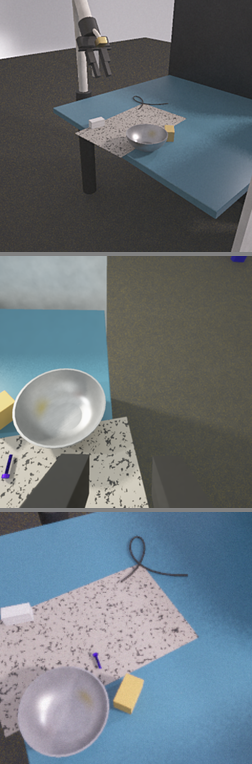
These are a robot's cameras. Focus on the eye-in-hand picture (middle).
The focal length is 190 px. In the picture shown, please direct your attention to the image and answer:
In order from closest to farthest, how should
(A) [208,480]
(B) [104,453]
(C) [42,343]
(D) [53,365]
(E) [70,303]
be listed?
(B) [104,453] → (D) [53,365] → (C) [42,343] → (E) [70,303] → (A) [208,480]

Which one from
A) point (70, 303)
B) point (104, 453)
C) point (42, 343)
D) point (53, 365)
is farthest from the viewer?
point (70, 303)

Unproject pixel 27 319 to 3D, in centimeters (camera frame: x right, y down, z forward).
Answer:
(-27.9, -17.7, 53.3)

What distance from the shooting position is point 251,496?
930mm

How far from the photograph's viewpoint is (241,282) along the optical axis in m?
2.270

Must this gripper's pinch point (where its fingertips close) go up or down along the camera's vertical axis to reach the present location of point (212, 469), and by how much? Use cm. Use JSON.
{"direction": "down", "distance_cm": 41.5}

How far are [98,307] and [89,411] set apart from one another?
42.5 centimetres

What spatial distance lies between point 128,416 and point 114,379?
0.919ft

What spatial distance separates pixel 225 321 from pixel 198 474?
1.434 m

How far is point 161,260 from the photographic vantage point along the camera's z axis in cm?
243.7

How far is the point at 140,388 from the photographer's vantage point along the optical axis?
1247 millimetres

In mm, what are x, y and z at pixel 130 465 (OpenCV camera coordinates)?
(8, 147, 331)

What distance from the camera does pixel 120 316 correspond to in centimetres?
167.9

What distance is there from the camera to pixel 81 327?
1.747ft

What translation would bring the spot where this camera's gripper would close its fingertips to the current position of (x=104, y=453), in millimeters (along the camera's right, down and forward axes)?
(-37, 84, 246)

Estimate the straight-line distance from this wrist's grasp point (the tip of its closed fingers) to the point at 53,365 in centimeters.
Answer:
40.1

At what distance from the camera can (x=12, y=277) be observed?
1.786ft

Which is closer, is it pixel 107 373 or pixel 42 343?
pixel 107 373

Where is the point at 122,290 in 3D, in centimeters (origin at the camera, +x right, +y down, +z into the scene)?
(-3.5, -94.4, 193.5)

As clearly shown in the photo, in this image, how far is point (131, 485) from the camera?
31.3cm

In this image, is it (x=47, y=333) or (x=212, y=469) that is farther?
(x=212, y=469)

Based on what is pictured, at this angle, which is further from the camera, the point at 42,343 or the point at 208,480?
the point at 208,480

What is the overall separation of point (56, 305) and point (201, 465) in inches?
39.77

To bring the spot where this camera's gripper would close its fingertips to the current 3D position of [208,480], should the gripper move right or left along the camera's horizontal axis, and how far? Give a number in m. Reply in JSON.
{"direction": "right", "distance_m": 0.421}

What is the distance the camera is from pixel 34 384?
354mm

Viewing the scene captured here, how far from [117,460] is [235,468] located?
3.121 ft

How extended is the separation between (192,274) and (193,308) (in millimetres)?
739
